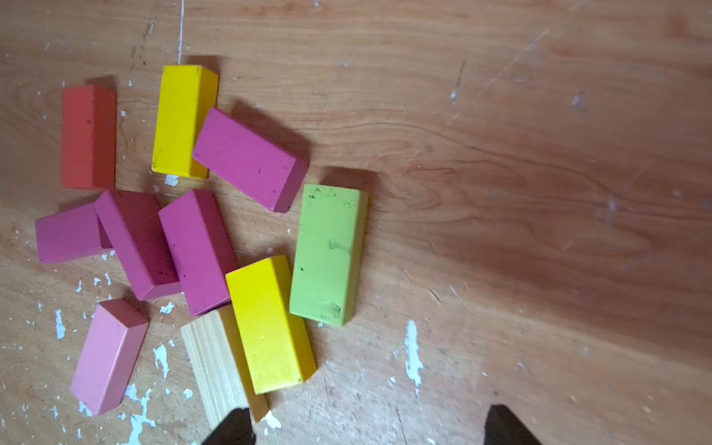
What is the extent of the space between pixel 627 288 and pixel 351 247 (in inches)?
4.56

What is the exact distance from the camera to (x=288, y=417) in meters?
0.187

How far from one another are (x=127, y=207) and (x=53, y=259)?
8.7 centimetres

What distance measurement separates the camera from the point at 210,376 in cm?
19.1

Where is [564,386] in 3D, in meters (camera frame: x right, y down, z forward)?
(0.088, 0.065, 0.138)

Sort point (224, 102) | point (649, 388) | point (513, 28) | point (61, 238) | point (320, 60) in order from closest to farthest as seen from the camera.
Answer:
point (649, 388) → point (513, 28) → point (320, 60) → point (224, 102) → point (61, 238)

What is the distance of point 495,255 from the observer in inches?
5.92

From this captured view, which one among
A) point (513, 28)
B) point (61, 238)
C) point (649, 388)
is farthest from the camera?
point (61, 238)

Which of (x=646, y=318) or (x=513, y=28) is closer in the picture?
(x=646, y=318)

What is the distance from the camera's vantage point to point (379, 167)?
0.564ft

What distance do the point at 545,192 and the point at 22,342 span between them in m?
0.378

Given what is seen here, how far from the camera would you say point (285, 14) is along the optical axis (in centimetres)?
19.4

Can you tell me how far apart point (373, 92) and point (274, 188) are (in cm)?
6.7

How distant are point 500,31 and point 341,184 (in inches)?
3.87

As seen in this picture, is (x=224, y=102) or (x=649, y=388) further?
(x=224, y=102)

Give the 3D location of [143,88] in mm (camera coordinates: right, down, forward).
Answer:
(-139, -81, 233)

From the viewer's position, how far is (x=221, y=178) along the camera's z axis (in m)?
0.208

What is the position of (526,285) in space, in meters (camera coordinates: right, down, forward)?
(0.075, 0.026, 0.145)

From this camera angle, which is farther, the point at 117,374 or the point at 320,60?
the point at 117,374

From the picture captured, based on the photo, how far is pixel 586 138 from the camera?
0.139m

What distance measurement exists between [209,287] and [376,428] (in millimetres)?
113

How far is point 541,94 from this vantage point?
146mm

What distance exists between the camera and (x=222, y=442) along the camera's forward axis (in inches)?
3.14
